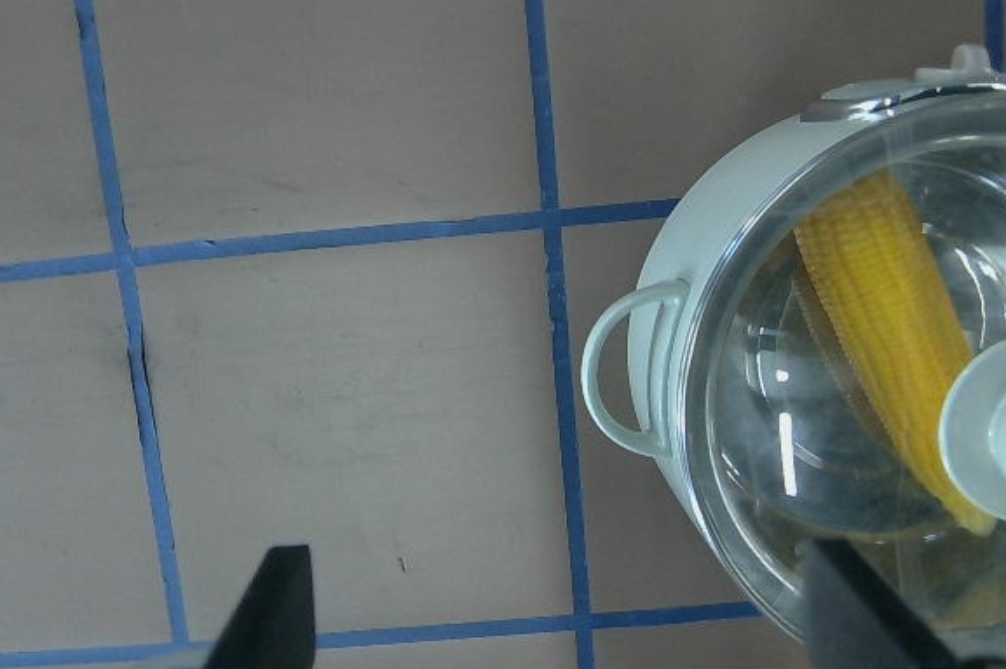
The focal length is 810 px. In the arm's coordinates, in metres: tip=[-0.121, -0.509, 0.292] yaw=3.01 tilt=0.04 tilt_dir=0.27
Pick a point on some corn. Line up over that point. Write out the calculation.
Corn: pixel (870, 263)
Where the gripper would land: (530, 310)
Error right in the image ≈ 0.147 m
Error up in the image ≈ 0.036 m
Image right, in the arm's axes = (cos(yaw), sin(yaw)) = (cos(3.01), sin(3.01)) = (-0.991, 0.131)
Image up, in the arm's axes = (-sin(yaw), cos(yaw)) = (-0.131, -0.991)
Move = error right × image right + error up × image up = 0.147 × (-0.991, 0.131) + 0.036 × (-0.131, -0.991) = (-0.150, -0.016) m
Target = tip + move = (-0.121, -0.509) + (-0.150, -0.016) = (-0.271, -0.525) m
Distance to move = √((-0.150)² + (-0.016)²) = 0.151 m
Lined up before moving (within 0.02 m)? 0.151 ≥ 0.02, so no
